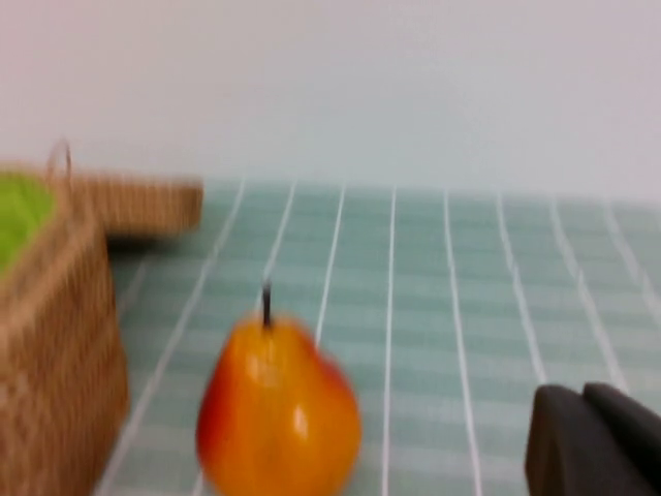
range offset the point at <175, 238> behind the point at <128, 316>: 8 cm
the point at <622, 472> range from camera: 9 cm
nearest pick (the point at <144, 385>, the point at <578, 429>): the point at <578, 429>
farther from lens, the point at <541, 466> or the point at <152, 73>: the point at <152, 73>
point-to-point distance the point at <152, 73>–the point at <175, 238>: 16 cm
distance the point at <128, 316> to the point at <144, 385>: 7 cm
